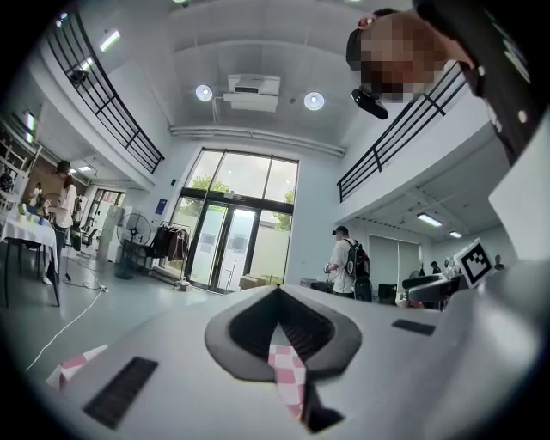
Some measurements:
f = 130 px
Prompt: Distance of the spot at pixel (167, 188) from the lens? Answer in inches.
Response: 127.5in

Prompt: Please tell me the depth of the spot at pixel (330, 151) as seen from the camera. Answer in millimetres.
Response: 3720mm

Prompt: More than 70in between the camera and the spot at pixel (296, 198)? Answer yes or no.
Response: yes

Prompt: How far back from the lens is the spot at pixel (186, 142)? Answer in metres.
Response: 3.789m

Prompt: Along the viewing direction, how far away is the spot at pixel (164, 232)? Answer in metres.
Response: 2.651m

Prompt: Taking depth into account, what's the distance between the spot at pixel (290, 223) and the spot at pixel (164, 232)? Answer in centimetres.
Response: 330.6cm

